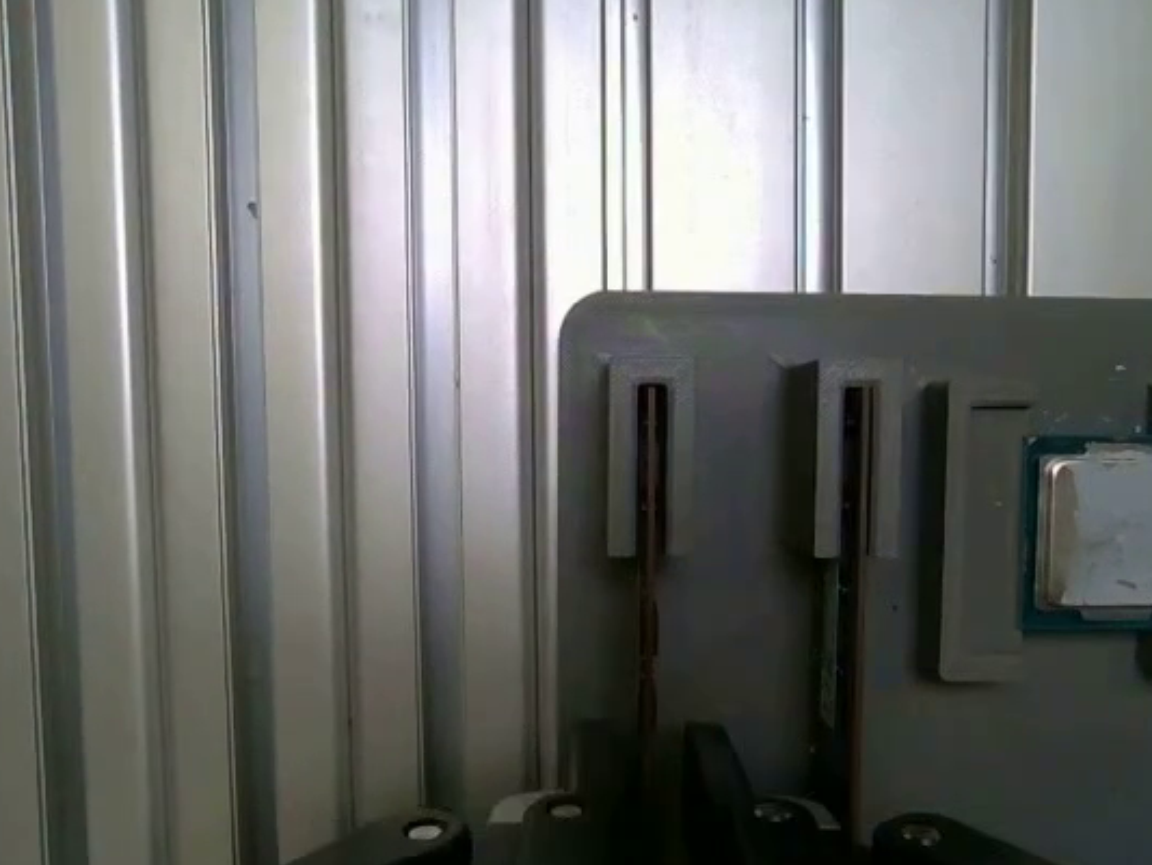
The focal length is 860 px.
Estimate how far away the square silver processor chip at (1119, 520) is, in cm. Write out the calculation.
Real span ≈ 3.2 cm
Endpoints: (1116, 612), (1123, 444)
Span in pixels = √((1123 - 1116)² + (612 - 444)²) = 168 px
Depth = focal length · real span / span in pixels = 860 · 3.2 / 168 = 16.4 cm
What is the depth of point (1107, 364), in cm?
16.7
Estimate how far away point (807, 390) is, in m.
0.15
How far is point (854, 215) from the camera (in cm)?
17.4
